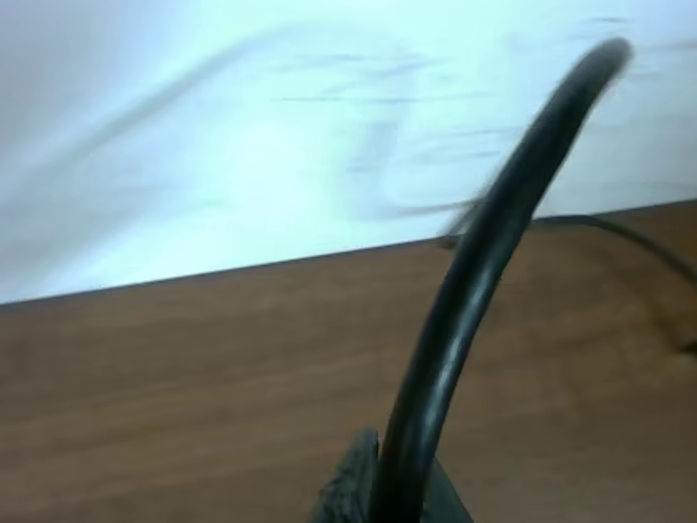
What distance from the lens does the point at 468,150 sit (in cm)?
31.6

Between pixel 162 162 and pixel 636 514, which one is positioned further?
pixel 636 514

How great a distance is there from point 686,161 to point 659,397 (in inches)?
7.03

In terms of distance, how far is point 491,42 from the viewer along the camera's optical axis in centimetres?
23.7

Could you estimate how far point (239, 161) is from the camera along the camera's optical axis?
0.968 ft

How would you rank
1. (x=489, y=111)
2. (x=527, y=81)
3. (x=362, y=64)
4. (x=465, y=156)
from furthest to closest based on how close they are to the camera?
1. (x=465, y=156)
2. (x=489, y=111)
3. (x=527, y=81)
4. (x=362, y=64)

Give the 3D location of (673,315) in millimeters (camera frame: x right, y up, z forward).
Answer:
(262, -43, 395)

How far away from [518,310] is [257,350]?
203 millimetres

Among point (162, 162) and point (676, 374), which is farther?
point (676, 374)

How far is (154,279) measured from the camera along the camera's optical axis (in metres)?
0.418

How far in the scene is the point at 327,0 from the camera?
0.206m

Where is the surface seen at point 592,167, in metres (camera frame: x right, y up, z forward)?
(0.175, 0.067, 0.358)

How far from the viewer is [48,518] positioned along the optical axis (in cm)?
35.5

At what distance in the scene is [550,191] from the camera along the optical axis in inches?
15.11

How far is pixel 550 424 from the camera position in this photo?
14.39 inches

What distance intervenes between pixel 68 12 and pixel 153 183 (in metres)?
0.116

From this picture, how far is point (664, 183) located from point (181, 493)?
427 millimetres

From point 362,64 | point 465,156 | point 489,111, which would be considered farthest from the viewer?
point 465,156

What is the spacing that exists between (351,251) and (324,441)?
14.8 cm

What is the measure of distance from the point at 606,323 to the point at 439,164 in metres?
0.195

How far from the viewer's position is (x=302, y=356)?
39.1 centimetres

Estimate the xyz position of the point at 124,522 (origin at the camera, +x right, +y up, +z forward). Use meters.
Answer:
(-0.146, -0.171, 0.352)
